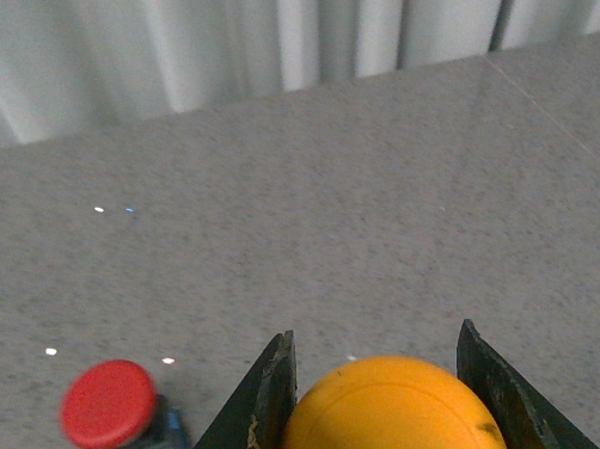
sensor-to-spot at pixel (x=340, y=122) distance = 45.9 centimeters
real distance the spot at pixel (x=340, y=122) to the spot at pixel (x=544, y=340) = 26.7 centimeters
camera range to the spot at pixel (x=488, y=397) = 7.7 centimeters
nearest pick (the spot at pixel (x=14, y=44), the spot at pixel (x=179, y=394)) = The spot at pixel (x=179, y=394)
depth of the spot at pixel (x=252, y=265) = 33.9 centimeters
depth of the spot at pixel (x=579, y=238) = 34.7 centimeters
